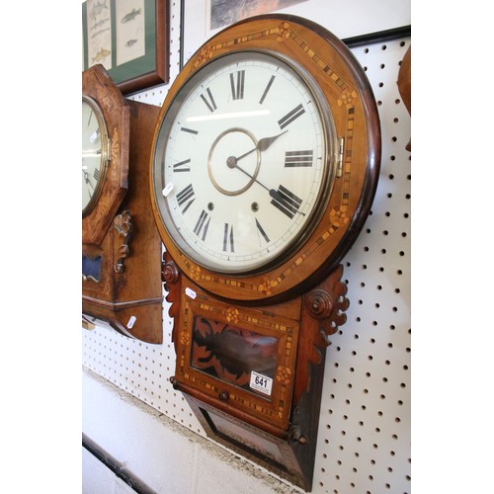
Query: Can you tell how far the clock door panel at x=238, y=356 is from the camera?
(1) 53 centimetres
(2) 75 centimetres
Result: 2
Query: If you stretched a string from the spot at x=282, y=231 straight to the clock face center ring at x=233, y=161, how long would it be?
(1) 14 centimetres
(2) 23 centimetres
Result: 1
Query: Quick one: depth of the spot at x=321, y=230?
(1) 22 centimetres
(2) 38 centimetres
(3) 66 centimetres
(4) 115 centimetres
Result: 3
